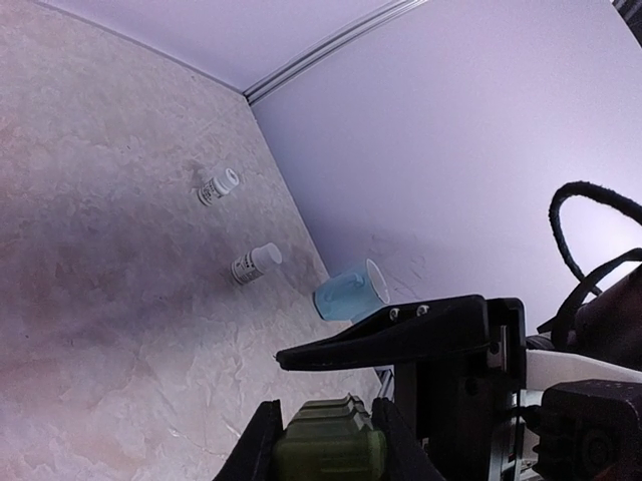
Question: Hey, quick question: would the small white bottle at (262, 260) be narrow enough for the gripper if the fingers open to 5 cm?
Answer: yes

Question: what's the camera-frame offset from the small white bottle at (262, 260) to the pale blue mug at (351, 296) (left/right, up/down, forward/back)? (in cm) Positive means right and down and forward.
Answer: (+11.9, +6.5, +14.1)

